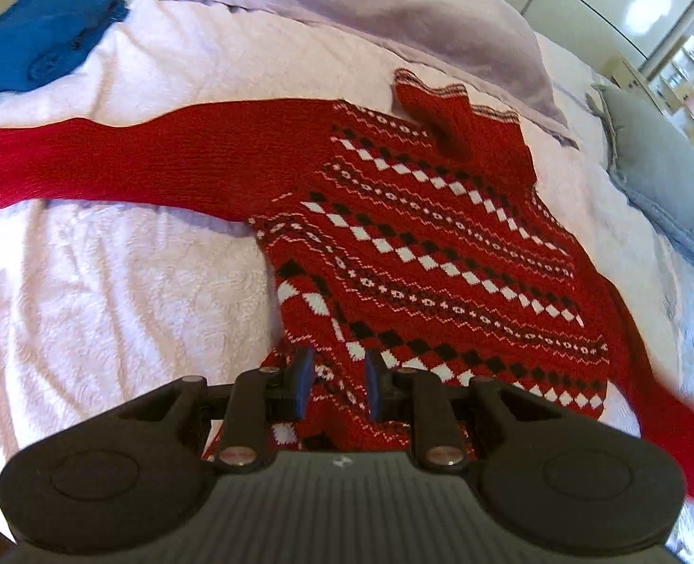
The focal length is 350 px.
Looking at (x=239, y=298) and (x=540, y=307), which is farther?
(x=540, y=307)

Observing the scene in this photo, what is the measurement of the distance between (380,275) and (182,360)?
16.1cm

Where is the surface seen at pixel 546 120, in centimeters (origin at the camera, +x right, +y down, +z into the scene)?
(34.8, -27.6, 49.6)

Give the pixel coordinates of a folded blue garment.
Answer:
[40,38]

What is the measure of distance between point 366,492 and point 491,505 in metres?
0.021

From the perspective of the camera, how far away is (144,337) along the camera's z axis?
0.669 ft

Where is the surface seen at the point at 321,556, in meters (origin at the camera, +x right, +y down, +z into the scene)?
(-0.003, 0.039, 0.039)

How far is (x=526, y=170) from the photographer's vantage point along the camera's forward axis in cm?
40.1

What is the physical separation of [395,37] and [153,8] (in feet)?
1.246

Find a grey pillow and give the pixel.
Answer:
(656, 165)

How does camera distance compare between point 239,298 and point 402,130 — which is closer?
point 239,298

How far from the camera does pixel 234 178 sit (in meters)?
0.278

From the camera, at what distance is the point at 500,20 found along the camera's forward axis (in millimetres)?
458

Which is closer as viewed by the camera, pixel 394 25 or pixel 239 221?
pixel 239 221

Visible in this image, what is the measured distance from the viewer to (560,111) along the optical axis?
49.5 cm

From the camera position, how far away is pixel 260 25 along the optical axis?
0.394 m

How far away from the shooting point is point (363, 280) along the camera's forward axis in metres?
0.271

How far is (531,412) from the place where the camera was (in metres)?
0.077

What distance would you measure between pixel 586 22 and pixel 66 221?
2.276 metres
